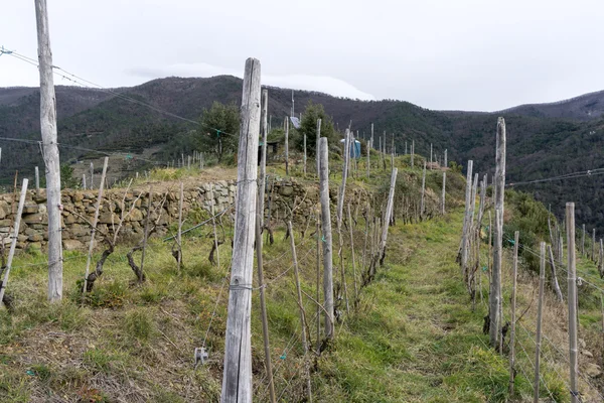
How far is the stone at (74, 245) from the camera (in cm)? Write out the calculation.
Opposite edges: (62, 244), (83, 244)
Actual size ≈ 39.7 cm
Apparent size = 83 - 62 = 21 px
Focal length ≈ 400 px
Depth = focal length · actual size / apparent size = 400 · 39.7 / 21 = 756.2 cm
